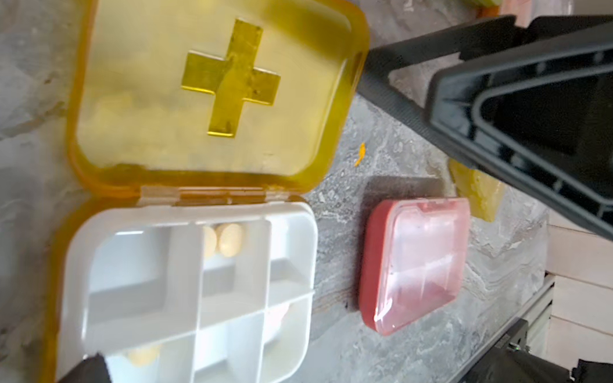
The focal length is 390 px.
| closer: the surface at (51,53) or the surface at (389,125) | The surface at (51,53). |
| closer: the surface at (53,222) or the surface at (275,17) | The surface at (53,222). |
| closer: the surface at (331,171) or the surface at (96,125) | The surface at (96,125). |
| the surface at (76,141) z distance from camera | 10.4 cm. |
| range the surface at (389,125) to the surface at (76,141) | 16.2 cm. |
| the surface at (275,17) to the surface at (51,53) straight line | 8.0 cm. |
